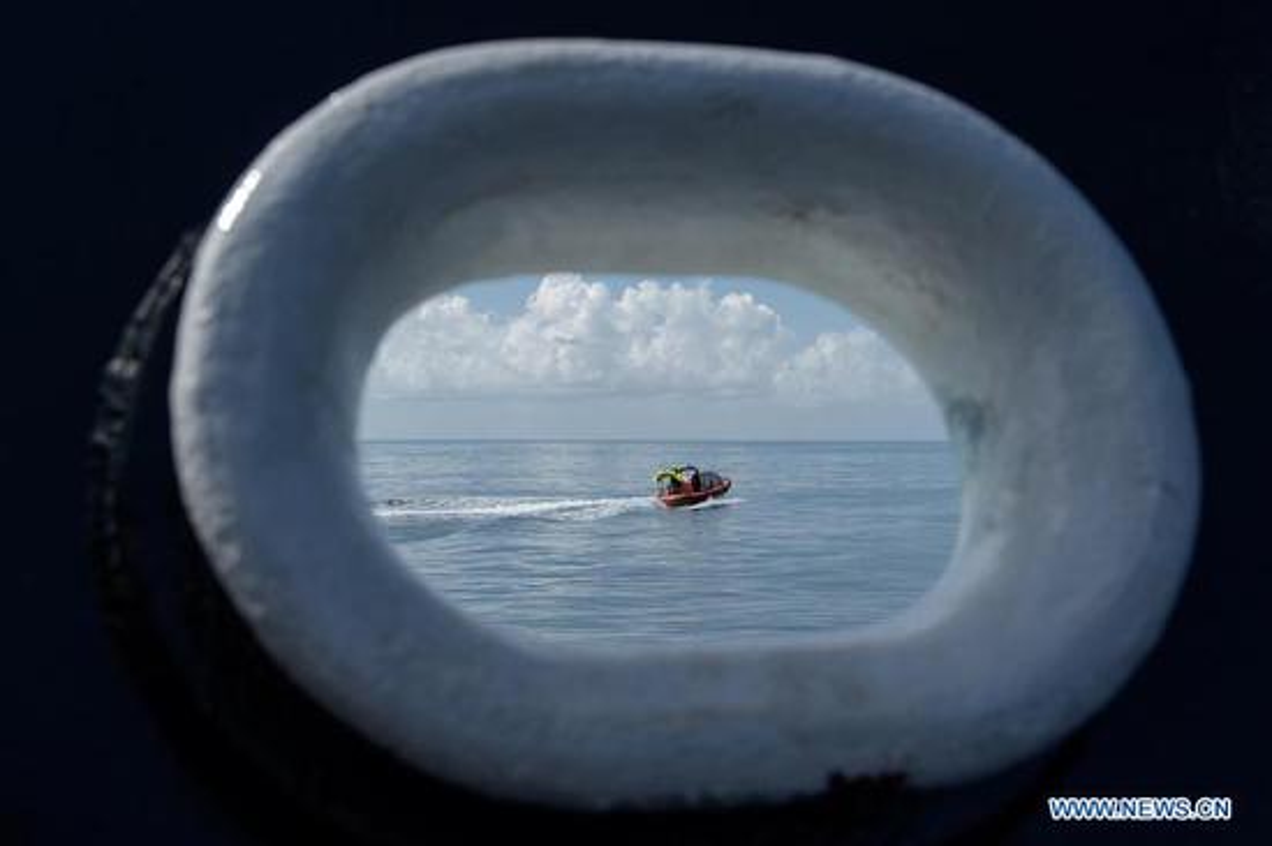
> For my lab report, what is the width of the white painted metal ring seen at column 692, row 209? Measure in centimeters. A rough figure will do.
The white painted metal ring seen at column 692, row 209: about 58 cm.
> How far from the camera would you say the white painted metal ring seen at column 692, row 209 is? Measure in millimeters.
1124 mm from the camera.
